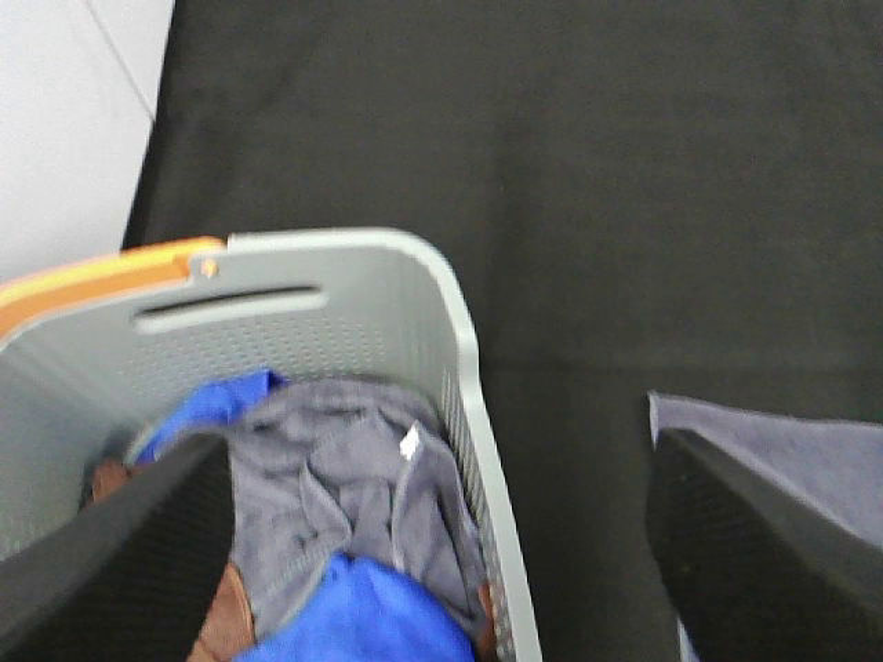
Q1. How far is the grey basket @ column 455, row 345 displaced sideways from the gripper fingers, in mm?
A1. right by 12 millimeters

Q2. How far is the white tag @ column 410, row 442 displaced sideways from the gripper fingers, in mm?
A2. left by 15 millimeters

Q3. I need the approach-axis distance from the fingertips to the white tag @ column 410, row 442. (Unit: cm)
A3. 28.6 centimeters

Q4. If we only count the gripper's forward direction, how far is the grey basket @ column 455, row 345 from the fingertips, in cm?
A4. 21.8 centimeters

